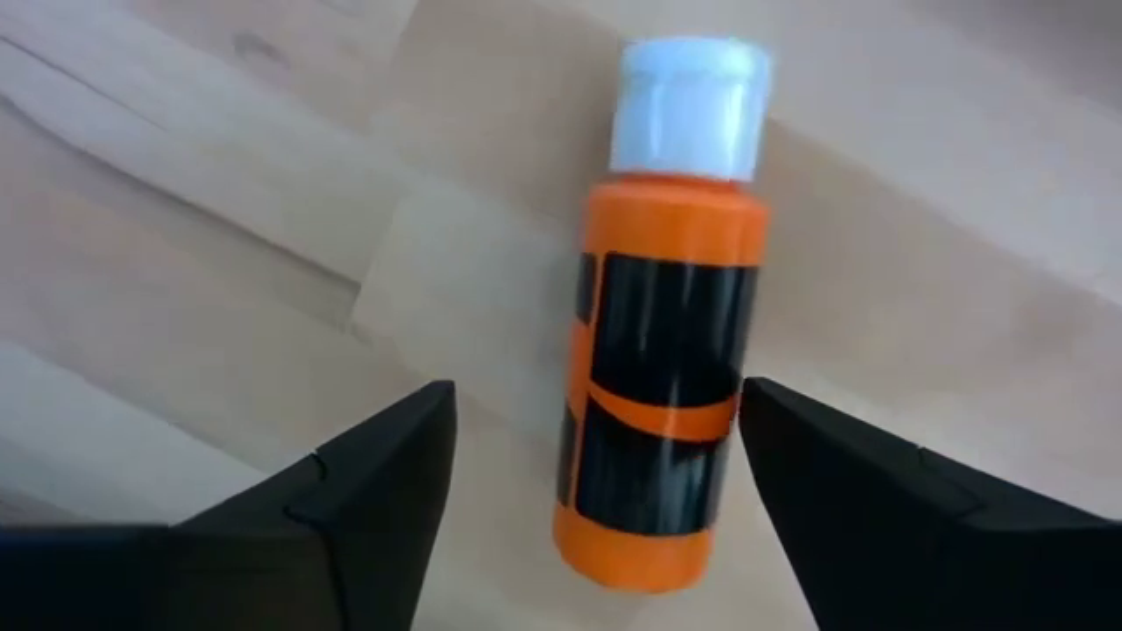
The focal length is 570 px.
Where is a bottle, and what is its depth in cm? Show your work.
Pixel: (675, 221)
Endpoints: (627, 589), (700, 39)
Size in the image = sqrt((700 - 627)^2 + (589 - 39)^2) = 555 px
Actual size ≈ 9.9 cm
Depth = focal length * actual size / size in the image = 570 * 9.9 / 555 = 10.2 cm
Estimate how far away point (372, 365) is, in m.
0.139
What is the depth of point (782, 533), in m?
0.093
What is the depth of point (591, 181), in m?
0.126
